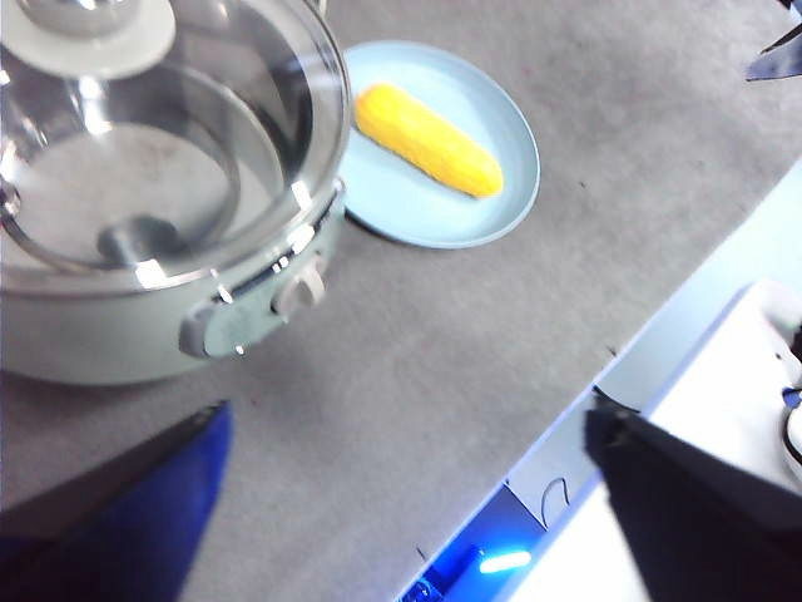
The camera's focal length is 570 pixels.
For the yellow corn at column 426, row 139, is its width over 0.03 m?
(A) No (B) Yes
(B)
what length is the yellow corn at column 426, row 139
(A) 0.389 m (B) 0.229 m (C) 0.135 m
(C)
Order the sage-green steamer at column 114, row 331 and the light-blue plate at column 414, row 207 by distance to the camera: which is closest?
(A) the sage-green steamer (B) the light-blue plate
(A)
